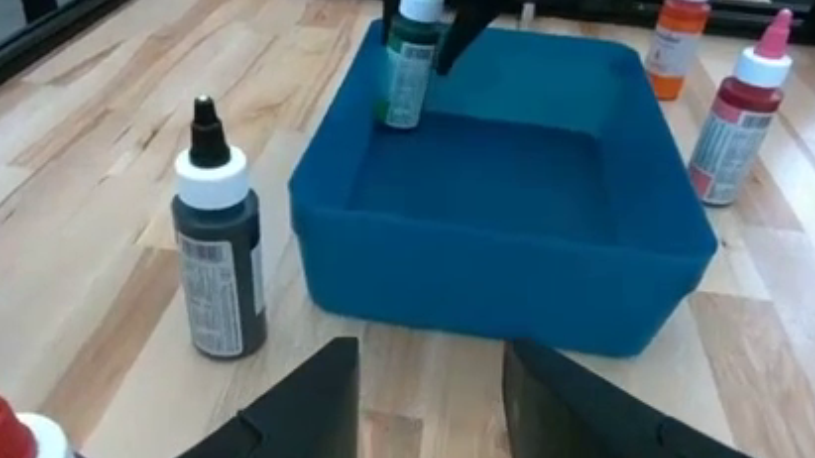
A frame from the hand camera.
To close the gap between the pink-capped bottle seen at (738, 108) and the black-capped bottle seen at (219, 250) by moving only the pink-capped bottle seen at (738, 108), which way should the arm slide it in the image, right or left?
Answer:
left
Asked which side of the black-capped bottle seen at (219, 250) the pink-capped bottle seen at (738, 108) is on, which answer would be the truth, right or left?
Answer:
right
